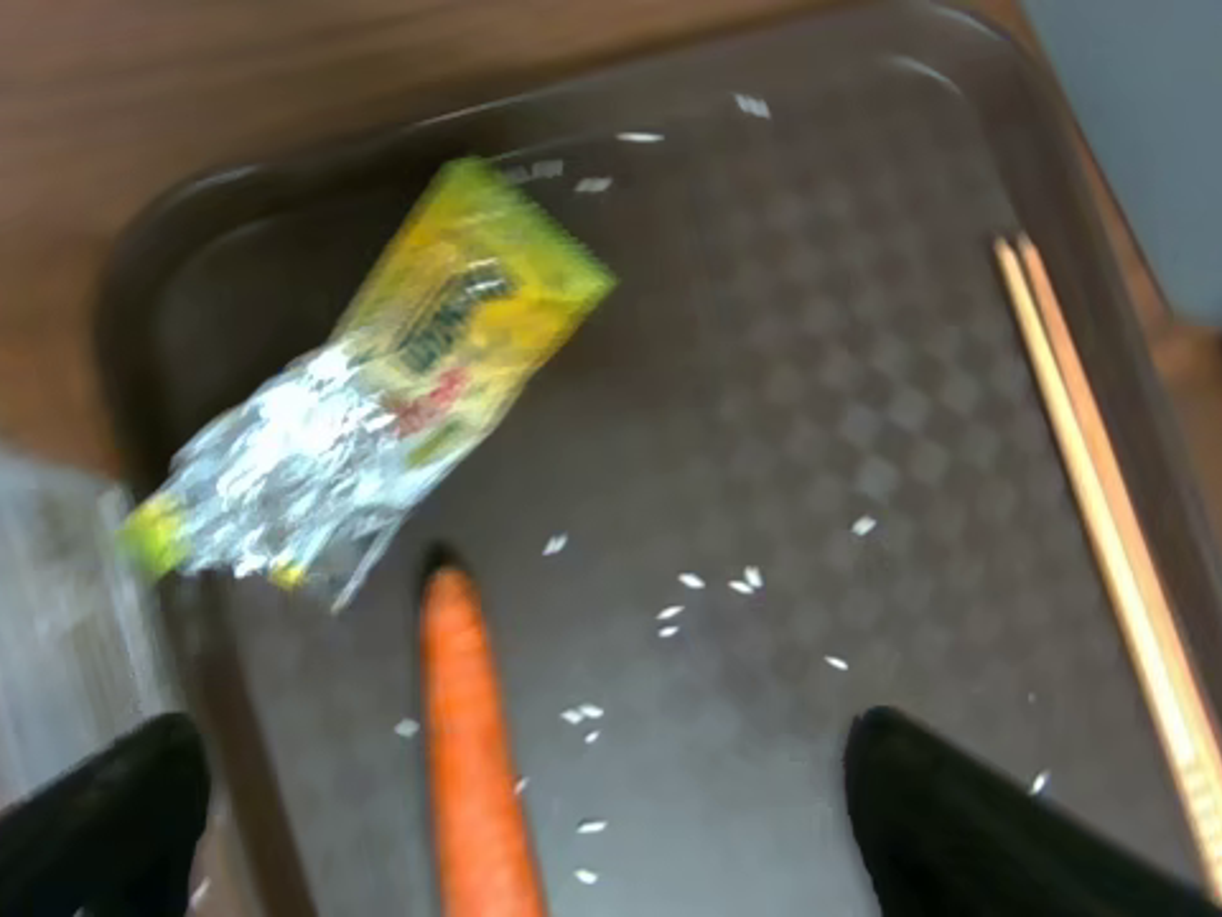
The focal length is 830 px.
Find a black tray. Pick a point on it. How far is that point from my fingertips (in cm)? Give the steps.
Where the fingertips would meet: at (519, 752), depth ≈ 9.5 cm
Black tray: at (785, 396), depth ≈ 25.5 cm
Ahead = object depth - fingertip depth = 25.5 - 9.5 = 16.0 cm
Right of the fingertips ≈ 8.0 cm
Down from the fingertips ≈ -5.3 cm
Distance = √(ahead² + right² + down²) = √(16.0² + 8.0² + (-5.3)²) = 18.7 cm
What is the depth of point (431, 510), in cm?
24.4
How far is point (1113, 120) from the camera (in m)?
0.26
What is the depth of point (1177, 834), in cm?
25.4
